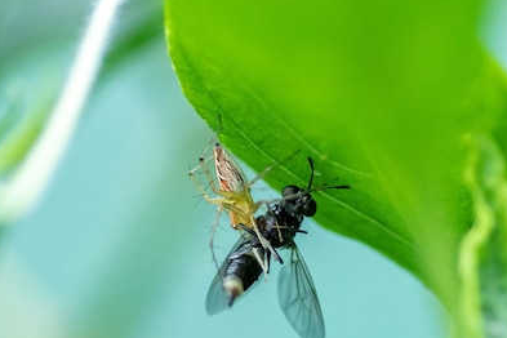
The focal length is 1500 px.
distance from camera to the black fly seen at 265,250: 16.3 centimetres.
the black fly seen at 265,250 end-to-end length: 1.8 centimetres.
